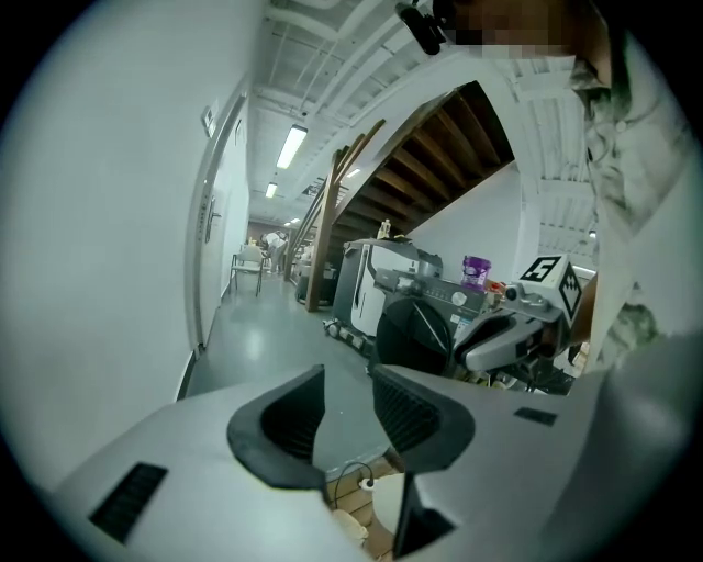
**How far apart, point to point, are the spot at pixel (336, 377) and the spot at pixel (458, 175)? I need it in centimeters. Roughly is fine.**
Roughly 274 cm.

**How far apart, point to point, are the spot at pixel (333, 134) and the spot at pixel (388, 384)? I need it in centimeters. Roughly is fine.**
Roughly 307 cm.

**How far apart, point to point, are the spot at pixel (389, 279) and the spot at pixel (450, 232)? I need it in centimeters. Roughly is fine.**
Roughly 188 cm.

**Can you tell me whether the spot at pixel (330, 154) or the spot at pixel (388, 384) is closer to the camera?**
The spot at pixel (388, 384) is closer.

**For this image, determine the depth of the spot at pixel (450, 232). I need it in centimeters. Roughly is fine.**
Roughly 217 cm from the viewpoint.

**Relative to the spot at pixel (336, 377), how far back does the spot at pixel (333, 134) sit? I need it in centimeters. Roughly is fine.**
83 cm.

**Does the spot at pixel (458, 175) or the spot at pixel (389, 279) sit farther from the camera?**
It would be the spot at pixel (458, 175).

